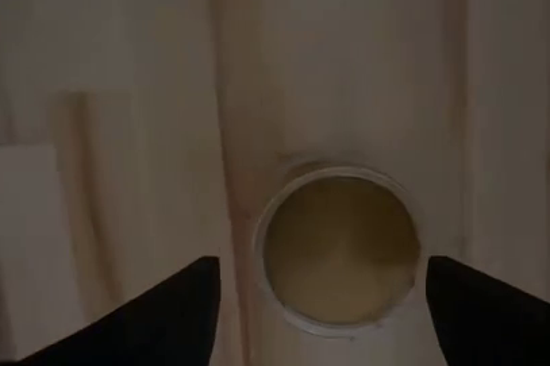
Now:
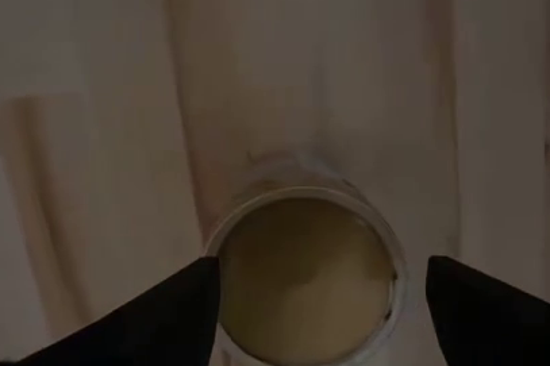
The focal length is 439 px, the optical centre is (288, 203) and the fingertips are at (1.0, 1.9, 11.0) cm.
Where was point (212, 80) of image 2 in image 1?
[249, 84]
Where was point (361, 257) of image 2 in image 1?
[387, 237]
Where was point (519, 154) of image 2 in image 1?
[524, 164]
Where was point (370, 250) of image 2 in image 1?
[398, 231]
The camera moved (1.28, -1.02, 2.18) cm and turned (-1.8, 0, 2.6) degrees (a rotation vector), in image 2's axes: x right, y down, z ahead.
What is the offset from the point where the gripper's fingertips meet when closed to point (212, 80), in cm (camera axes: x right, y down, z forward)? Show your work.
In image 1: (249, 84)
Lens distortion: small
Without the rotation = (249, 84) rotated by (1.8, 0, -2.6) degrees = (243, 71)
Parallax in x = 243 - 212 = 31 px
Pixels from centre = 243 - 288 = -45 px
Depth = (focal length * move right - pixels from centre * move ahead) / parallax = (439 * 1.28 - (-45) * 2.18) / 31 = (561.92 - (-98.1)) / 31 = 660.02 / 31 = 21.3 cm
Right of the camera = (x - centre x) * depth / focal length = (212 - 288) * 21.3 / 439 = -3.7 cm
Down from the camera = (y - centre y) * depth / focal length = (80 - 203) * 21.3 / 439 = -6.0 cm
From the fingertips = (right, down, depth) - fingertips = (-3.7, -6.0, 21.3) - (1.0, 1.9, 11.0) = (-4.7, -7.9, 10.3) cm
Between the fingers? no
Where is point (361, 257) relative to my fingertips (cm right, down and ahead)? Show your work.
In image 1: (387, 237)
Lens distortion: small
Without the rotation = (387, 237) rotated by (1.8, 0, -2.6) degrees = (388, 219)
Parallax in y = 219 - 257 = -38 px
Pixels from centre = 219 - 203 = 16 px
Depth = (focal length * move down - pixels from centre * move ahead) / parallax = (439 * (-1.02) - 16 * 2.18) / (-38) = (-447.78 - 34.88) / (-38) = -482.66 / (-38) = 12.7 cm
Right of the camera = (x - centre x) * depth / focal length = (361 - 288) * 12.7 / 439 = 2.1 cm
Down from the camera = (y - centre y) * depth / focal length = (257 - 203) * 12.7 / 439 = 1.6 cm
From the fingertips = (right, down, depth) - fingertips = (2.1, 1.6, 12.7) - (1.0, 1.9, 11.0) = (1.1, -0.3, 1.7) cm
Between the fingers? no
